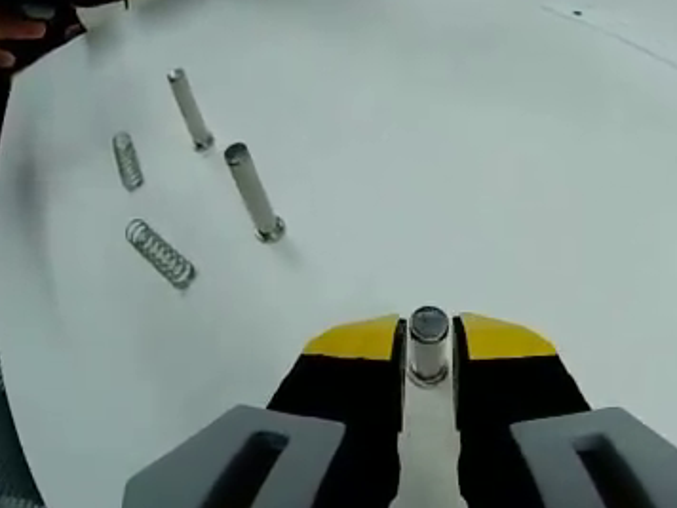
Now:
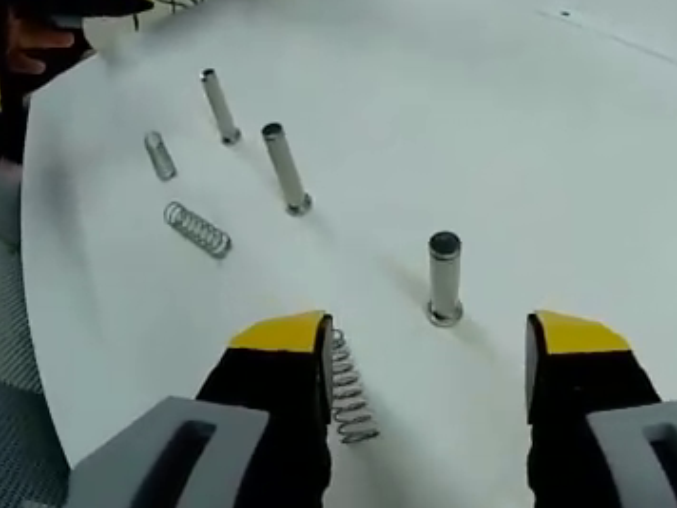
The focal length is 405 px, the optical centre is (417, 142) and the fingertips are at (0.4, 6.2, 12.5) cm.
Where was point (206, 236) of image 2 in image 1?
[168, 262]
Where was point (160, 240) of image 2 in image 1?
[122, 260]
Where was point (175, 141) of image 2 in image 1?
[145, 145]
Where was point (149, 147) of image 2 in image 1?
[117, 150]
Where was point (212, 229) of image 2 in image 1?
[175, 255]
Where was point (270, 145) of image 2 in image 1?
[235, 170]
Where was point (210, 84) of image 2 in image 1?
[179, 86]
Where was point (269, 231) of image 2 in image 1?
[237, 258]
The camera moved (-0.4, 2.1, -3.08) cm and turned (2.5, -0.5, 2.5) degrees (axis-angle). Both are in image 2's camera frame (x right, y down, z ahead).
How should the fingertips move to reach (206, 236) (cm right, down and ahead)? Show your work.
Match in image 1: (168, 262)
Lens distortion: too large to triangulate
Depth ≈ 20.5 cm
Right of the camera ≈ -12.1 cm
Down from the camera ≈ 5.4 cm
From the fingertips = (right, down, depth) - fingertips = (-12.1, 5.4, 20.5) - (0.4, 6.2, 12.5) = (-12.5, -0.8, 8.0) cm
Between the fingers? no
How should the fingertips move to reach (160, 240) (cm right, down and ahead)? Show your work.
Match in image 1: (122, 260)
Lens distortion: too large to triangulate
Depth ≈ 21.0 cm
Right of the camera ≈ -16.0 cm
Down from the camera ≈ 6.1 cm
From the fingertips = (right, down, depth) - fingertips = (-16.0, 6.1, 21.0) - (0.4, 6.2, 12.5) = (-16.4, -0.1, 8.5) cm
Between the fingers? no
